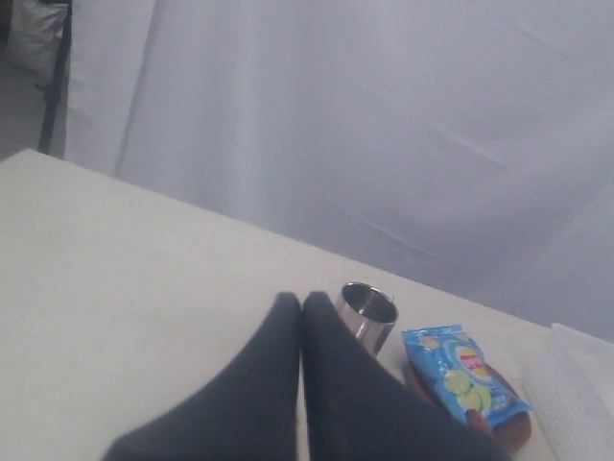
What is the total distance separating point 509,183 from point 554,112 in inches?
6.95

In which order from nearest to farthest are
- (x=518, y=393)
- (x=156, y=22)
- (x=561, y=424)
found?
1. (x=561, y=424)
2. (x=518, y=393)
3. (x=156, y=22)

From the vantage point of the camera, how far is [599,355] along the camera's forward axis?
592mm

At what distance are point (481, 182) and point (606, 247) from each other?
1.196 feet

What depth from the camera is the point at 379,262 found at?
1.170m

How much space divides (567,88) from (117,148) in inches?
37.74

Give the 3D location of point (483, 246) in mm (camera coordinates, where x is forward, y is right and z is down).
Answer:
(1157, 433, 90)

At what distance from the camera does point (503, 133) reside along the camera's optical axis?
1043mm

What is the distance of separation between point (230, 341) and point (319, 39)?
2.173 ft

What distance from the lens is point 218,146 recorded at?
1.022m

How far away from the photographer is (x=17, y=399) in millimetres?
350

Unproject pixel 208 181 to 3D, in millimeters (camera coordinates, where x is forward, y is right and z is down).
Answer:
(1054, -216, -63)

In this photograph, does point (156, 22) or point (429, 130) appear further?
point (429, 130)

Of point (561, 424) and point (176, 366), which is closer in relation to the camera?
point (176, 366)

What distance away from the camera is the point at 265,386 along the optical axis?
0.072 m

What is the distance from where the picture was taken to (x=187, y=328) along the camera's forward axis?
0.483m

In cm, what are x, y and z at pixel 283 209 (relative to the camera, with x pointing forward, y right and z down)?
(109.8, -5.1, 0.2)

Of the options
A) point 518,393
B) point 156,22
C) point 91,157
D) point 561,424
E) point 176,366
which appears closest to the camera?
point 176,366

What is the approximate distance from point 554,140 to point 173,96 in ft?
2.709

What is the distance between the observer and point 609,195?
3.619ft

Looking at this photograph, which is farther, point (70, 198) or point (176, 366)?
point (70, 198)

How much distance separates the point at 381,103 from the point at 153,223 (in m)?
0.573

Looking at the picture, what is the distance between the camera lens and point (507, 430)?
511 millimetres
